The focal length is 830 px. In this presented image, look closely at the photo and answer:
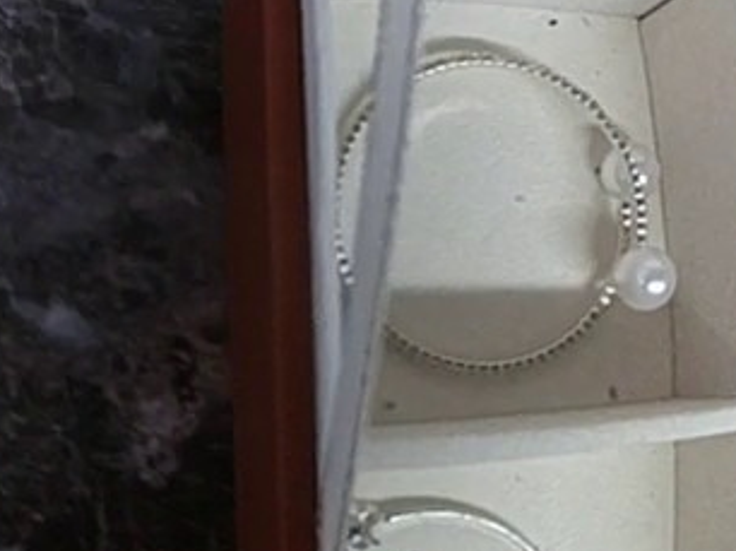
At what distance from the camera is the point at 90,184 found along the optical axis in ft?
0.451

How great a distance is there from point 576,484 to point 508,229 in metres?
0.049

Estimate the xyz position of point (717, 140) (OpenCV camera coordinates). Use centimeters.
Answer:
(6.4, -2.4, 14.0)

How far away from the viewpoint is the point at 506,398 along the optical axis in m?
0.147

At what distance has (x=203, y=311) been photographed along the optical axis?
14.1cm

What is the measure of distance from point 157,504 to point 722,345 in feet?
0.340

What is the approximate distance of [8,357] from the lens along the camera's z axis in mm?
131

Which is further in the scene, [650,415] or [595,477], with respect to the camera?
[595,477]

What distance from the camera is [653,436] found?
121mm

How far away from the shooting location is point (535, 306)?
0.150m

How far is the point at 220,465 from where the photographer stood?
13.9cm

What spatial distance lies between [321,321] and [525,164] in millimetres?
84

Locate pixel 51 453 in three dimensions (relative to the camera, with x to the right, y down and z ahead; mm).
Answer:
(-53, 31, 132)

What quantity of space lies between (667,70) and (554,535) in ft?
0.299

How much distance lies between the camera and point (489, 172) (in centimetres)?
15.0

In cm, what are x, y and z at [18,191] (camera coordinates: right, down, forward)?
(-6.1, -1.4, 13.4)

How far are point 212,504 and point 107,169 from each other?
0.061m

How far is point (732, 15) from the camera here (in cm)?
13.3

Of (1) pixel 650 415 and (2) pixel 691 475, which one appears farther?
(2) pixel 691 475

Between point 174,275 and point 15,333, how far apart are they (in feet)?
0.097
